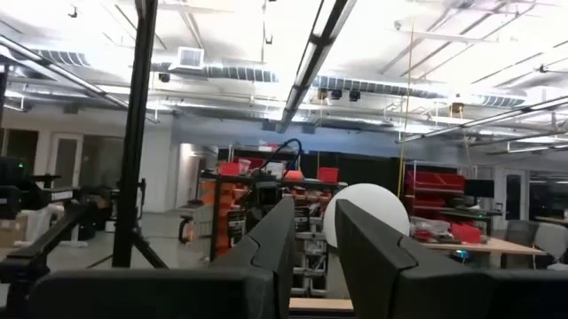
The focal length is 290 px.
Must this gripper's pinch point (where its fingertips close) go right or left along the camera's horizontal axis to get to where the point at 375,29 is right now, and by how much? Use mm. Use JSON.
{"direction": "right", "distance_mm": 922}

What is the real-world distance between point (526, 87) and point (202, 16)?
434.6 cm

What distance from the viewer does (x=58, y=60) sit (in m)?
3.483

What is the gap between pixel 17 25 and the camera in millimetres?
3193

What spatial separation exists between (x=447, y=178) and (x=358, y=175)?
5.060 feet

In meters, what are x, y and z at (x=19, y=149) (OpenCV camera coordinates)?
(-4.515, -0.196, 4.781)

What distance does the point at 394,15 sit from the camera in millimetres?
2683

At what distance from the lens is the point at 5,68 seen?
3818 mm

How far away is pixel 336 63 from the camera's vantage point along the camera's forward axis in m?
3.695

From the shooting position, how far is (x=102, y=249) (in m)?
4.011

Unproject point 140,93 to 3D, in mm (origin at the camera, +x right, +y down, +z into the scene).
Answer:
(-390, -182, 762)

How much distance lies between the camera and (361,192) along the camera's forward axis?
2.144 feet

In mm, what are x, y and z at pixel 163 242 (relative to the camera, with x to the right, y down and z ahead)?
(-1892, 1269, 4400)

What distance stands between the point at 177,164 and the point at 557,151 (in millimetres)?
6733

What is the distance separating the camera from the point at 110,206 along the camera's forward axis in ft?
16.507

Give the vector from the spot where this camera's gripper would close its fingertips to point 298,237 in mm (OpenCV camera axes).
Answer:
(97, 612, 2217)

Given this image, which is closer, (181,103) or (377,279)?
(377,279)

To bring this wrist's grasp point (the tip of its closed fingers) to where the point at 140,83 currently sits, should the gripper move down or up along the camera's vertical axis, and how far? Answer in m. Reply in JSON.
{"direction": "up", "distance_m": 0.226}

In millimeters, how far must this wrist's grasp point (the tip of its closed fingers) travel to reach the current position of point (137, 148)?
773

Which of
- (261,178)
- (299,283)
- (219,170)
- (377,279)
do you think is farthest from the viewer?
(219,170)

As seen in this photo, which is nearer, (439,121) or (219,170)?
(219,170)

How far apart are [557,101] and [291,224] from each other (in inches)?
188.53

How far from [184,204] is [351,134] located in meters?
3.369

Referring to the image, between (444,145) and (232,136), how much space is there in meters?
3.895

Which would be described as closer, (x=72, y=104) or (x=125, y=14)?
(x=125, y=14)

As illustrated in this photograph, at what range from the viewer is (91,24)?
3090 mm

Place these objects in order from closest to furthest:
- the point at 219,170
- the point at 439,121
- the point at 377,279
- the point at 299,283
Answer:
the point at 377,279 < the point at 299,283 < the point at 219,170 < the point at 439,121
